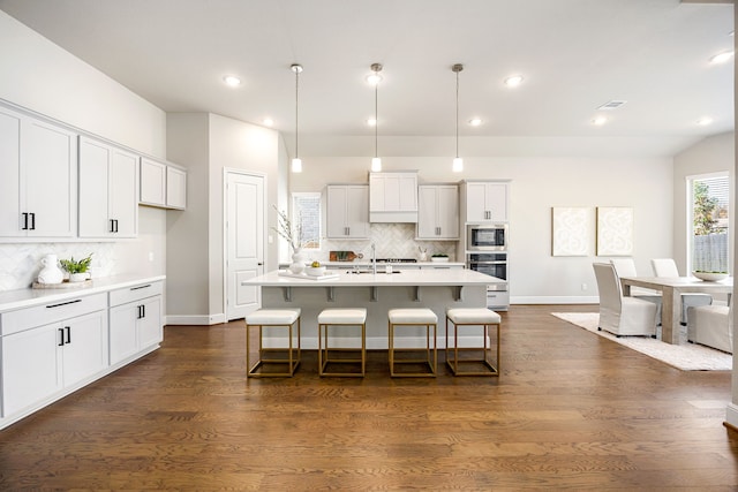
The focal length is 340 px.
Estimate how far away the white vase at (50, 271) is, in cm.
302.0
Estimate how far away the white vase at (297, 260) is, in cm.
365.2
